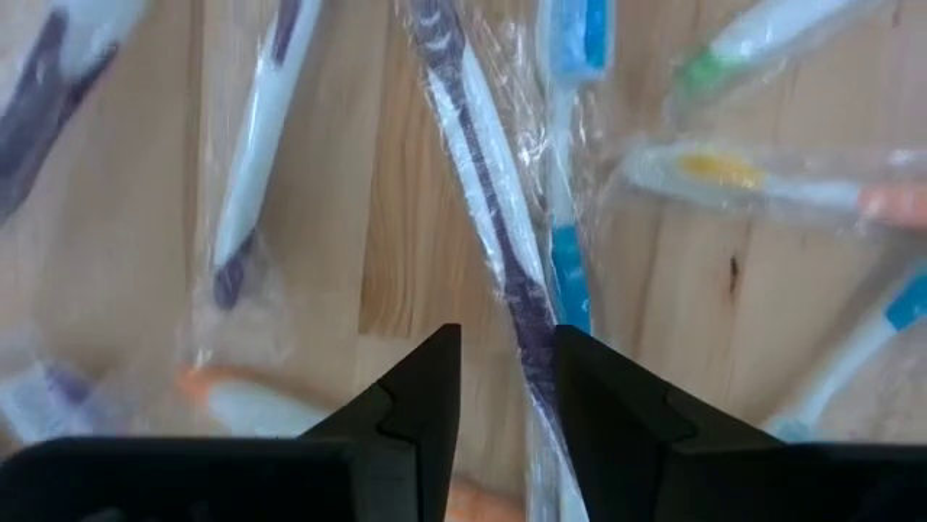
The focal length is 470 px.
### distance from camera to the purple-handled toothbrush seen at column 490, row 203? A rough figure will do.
Roughly 5 in.

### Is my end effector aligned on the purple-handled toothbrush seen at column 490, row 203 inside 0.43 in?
No.

